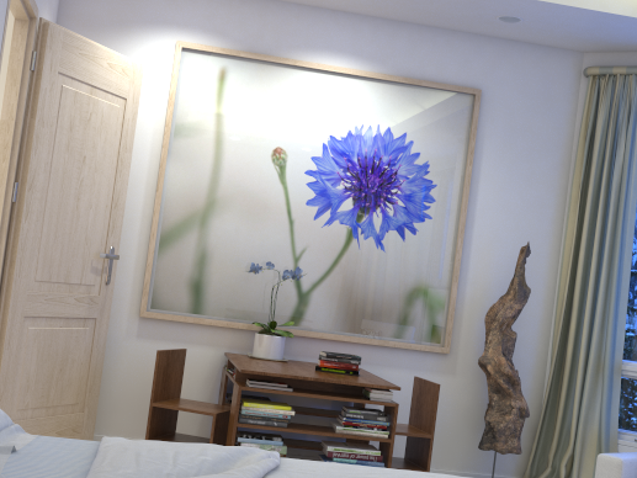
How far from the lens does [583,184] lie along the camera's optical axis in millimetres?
5991

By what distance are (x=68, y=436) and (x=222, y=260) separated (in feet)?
3.93

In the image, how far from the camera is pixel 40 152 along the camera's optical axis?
4.83 m

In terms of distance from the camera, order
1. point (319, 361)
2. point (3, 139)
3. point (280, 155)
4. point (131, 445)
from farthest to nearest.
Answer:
point (280, 155)
point (319, 361)
point (3, 139)
point (131, 445)

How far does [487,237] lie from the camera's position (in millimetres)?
6022

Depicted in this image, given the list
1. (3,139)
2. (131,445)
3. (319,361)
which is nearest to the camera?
(131,445)

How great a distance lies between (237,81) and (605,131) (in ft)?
6.63

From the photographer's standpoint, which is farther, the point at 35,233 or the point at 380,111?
the point at 380,111

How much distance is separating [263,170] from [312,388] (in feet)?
4.24

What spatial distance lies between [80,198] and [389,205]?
5.55 ft

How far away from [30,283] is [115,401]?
105cm

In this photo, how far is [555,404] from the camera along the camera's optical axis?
5.99 m

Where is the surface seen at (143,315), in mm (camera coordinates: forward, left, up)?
(5676, 910, -400)

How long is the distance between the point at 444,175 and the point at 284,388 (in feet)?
5.54

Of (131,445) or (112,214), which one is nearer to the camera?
(131,445)

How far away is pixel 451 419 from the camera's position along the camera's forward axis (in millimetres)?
5969

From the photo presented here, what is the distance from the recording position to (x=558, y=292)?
6039 mm

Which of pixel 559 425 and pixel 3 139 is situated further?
pixel 559 425

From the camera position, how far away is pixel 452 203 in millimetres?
5983

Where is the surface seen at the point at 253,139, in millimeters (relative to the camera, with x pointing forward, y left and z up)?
(5806, 348, 528)

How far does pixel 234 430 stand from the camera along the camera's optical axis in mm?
4861

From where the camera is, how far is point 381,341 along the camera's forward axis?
588 centimetres

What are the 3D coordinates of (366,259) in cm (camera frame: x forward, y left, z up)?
(590, -26, -11)
